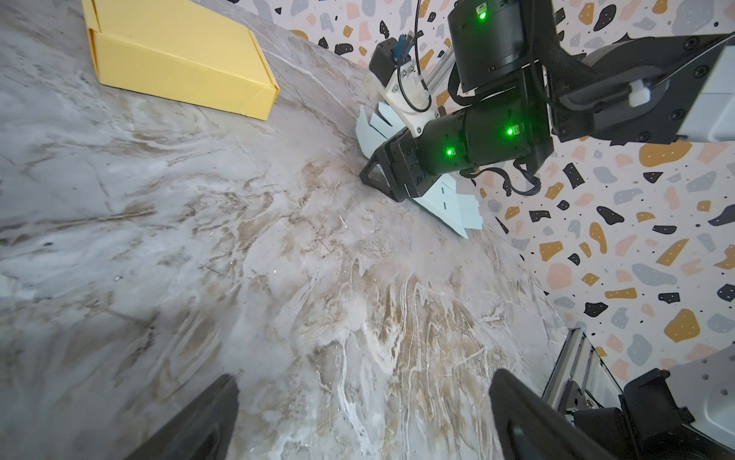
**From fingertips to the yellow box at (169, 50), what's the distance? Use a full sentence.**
From the end effector fingertips to the yellow box at (169, 50) it is 30.0 centimetres.

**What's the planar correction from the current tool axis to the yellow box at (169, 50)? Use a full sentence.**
Aligning the claw with the yellow box at (169, 50) in the end effector's frame takes 16.7 centimetres left and 12.6 centimetres up.

